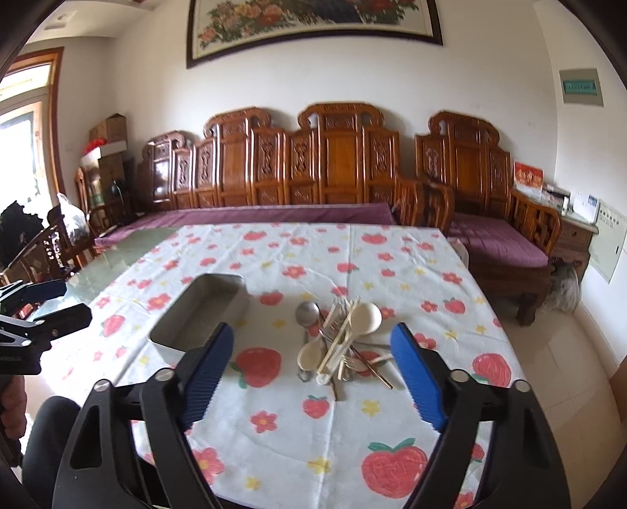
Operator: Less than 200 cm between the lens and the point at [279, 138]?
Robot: yes
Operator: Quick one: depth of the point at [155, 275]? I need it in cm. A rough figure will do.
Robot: It's 59 cm away.
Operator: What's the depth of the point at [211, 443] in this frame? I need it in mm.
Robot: 225 mm from the camera.
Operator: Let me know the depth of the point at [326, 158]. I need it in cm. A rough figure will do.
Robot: Depth: 135 cm.
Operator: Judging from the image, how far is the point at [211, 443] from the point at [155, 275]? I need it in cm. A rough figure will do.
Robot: Estimated: 52 cm.
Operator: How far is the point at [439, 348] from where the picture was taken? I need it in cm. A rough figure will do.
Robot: It's roughly 35 cm from the lens.
